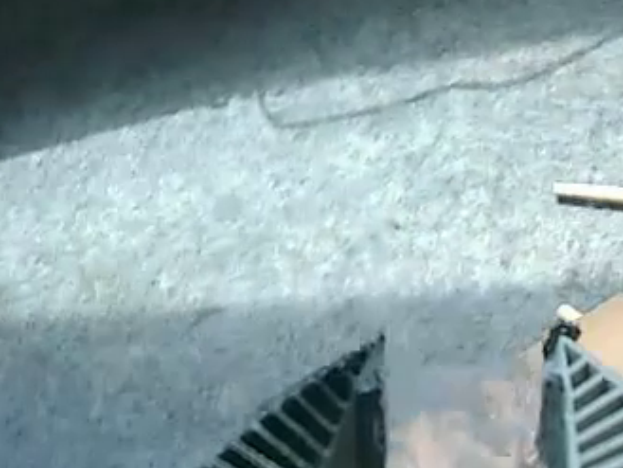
Check whether the distance from the camera to pixel (x=569, y=78) is below 500 mm.
Options: Yes | No
Yes
Depth to pixel (x=616, y=137), please.
Options: 508 mm | 308 mm | 838 mm
308 mm
Depth of pixel (x=466, y=442) from the viewer?
Options: 464 mm | 103 mm | 219 mm | 985 mm
219 mm
